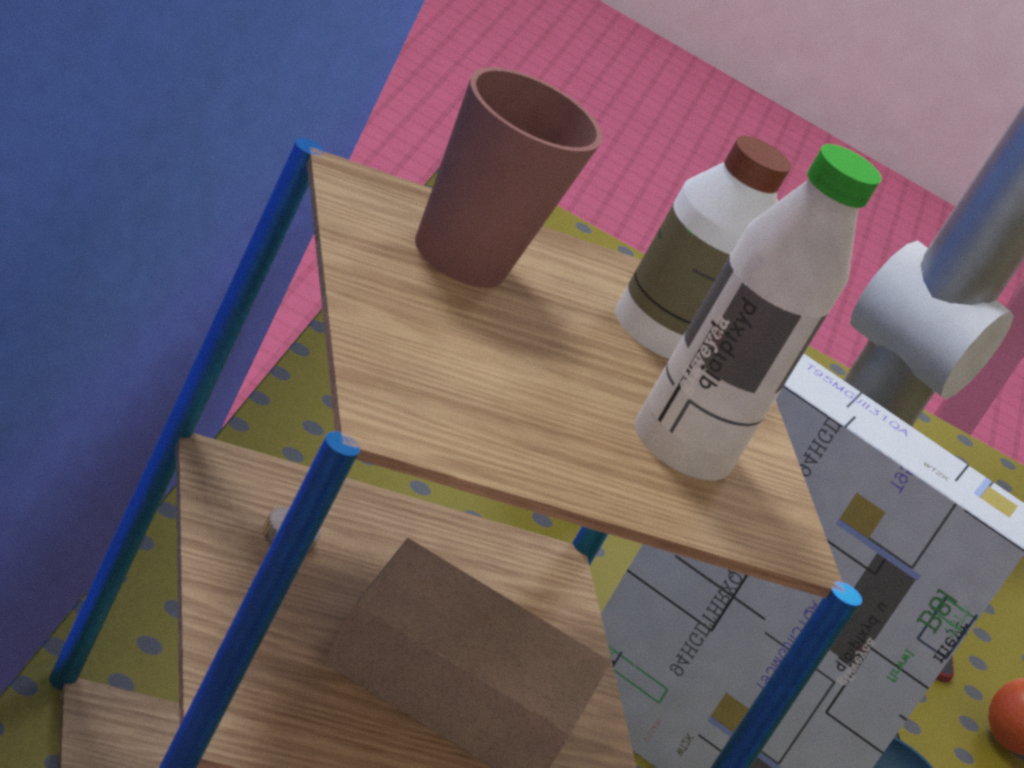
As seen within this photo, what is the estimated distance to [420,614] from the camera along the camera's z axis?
1183 millimetres

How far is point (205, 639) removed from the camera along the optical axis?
116.4 centimetres

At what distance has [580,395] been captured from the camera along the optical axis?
1.12 m

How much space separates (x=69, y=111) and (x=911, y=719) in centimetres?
86.1

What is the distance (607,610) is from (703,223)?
1.492ft

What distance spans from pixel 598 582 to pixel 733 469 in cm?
60.1

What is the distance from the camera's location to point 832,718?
1505 millimetres

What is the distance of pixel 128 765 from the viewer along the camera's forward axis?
1.35 meters

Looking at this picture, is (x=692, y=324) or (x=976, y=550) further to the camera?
(x=976, y=550)

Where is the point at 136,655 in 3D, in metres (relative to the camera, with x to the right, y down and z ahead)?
(-0.225, 0.163, 1.437)

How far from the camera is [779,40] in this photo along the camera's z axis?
15.829 feet

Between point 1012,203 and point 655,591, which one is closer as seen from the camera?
point 655,591

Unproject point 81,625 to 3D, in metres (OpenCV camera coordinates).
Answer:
(-0.245, 0.137, 1.359)

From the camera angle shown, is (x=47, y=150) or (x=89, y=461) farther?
(x=89, y=461)

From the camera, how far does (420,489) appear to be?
1718 mm

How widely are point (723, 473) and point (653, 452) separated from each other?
0.116 feet

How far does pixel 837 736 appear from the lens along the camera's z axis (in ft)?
4.95

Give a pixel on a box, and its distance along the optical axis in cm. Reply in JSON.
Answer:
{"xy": [466, 661], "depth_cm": 116.9}
